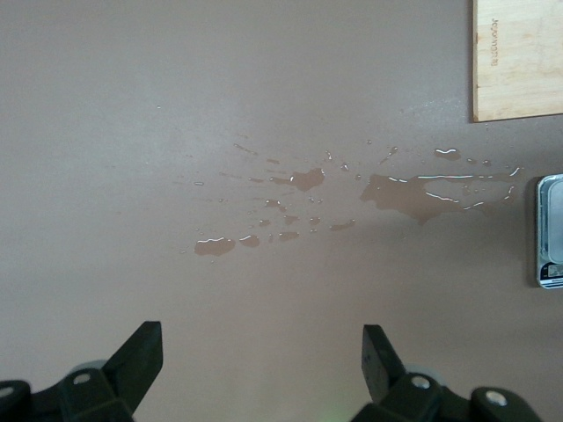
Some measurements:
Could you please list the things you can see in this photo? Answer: I can see puddles and drops of liquid, part of a light wooden board, part of a clear, shiny object with rounded corners, and two black gripper fingers.
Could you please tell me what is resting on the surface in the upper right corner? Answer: A pale wooden board.
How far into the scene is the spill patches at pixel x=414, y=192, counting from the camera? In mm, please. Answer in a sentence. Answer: The camera is separated from the spill patches at pixel x=414, y=192 by 594 millimetres.
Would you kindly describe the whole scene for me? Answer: The camera looks down at a plain greyish surface with scattered wet patches across the middle. A pale wooden piece and a clear, shiny object are partly visible at the right side. Two dark gripper fingers reach in from the bottom edge.
